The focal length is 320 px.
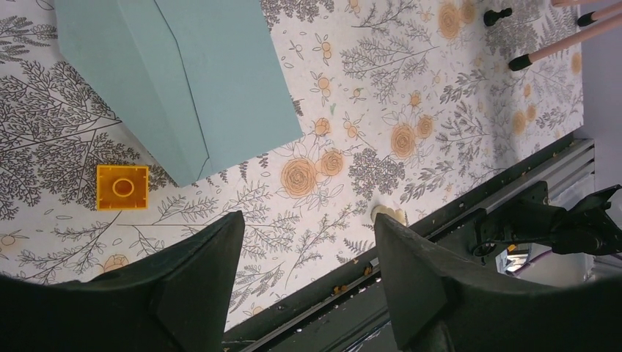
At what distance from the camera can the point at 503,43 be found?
1.535 feet

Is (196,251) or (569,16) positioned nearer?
(196,251)

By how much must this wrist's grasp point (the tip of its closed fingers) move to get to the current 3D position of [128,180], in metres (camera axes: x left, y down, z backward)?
(0.129, -0.018, -0.075)

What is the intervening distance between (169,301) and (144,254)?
21.2 cm

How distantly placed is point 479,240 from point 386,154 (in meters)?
0.230

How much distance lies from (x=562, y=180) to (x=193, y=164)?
26.47 inches

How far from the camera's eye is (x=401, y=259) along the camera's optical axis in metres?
0.106

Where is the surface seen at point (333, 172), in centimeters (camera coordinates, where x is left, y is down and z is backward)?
(-2.2, -0.7, -33.8)

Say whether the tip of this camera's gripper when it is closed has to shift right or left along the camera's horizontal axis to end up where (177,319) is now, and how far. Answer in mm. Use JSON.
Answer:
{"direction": "left", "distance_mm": 31}

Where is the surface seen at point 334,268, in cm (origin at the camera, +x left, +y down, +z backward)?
(-2.4, 10.0, -35.2)

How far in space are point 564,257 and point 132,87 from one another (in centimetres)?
77.8

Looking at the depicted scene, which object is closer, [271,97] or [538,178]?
[271,97]

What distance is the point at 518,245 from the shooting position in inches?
20.62

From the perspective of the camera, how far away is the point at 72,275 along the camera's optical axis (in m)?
0.232

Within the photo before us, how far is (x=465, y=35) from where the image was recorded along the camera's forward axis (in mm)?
422

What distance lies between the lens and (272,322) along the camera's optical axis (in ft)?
1.095

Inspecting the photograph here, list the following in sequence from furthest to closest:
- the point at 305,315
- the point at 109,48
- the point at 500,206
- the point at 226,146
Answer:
the point at 500,206 > the point at 305,315 > the point at 226,146 > the point at 109,48

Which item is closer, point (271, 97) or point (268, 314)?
point (271, 97)

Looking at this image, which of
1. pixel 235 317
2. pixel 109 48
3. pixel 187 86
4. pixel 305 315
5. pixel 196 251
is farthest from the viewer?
pixel 305 315

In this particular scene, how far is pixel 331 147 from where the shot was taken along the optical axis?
1.096 feet

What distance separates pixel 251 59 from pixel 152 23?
8.1 cm

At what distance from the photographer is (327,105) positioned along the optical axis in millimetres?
326

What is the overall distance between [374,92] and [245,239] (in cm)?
21.1

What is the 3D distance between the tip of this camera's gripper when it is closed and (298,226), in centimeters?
17.7

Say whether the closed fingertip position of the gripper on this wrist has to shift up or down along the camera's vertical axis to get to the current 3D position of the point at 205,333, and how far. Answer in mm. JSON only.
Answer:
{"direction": "down", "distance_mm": 29}

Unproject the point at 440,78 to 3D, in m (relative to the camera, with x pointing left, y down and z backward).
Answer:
(-0.166, -0.131, -0.407)

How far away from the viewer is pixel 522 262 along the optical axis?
0.540 m
